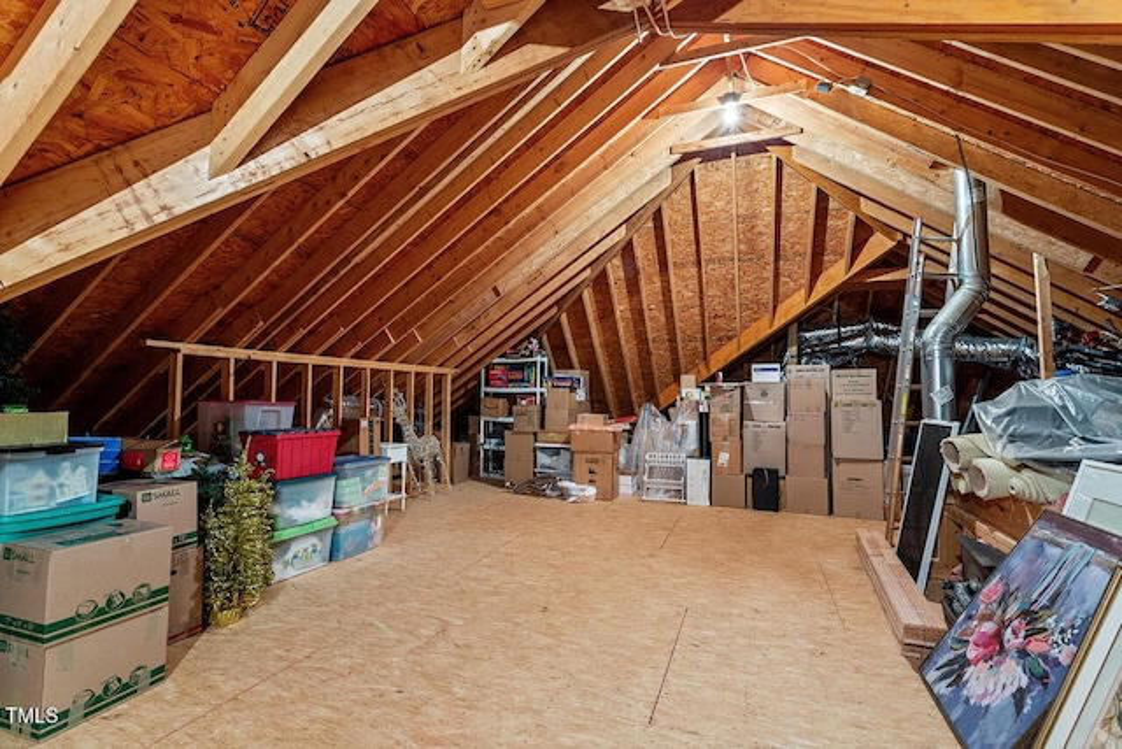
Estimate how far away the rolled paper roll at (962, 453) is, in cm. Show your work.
Edges: (943, 460), (984, 438)
True size ≈ 25.0 cm
Size in the image = √((984 - 943)² + (460 - 438)²) = 47 px
Focal length ≈ 540 px
Depth = focal length · true size / size in the image = 540 · 25.0 / 47 = 287.2 cm
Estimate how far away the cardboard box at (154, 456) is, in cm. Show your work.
Edges: (120, 455), (180, 458)
True size ≈ 30.8 cm
Size in the image = √((180 - 120)² + (458 - 455)²) = 60 px
Depth = focal length · true size / size in the image = 540 · 30.8 / 60 = 277.2 cm
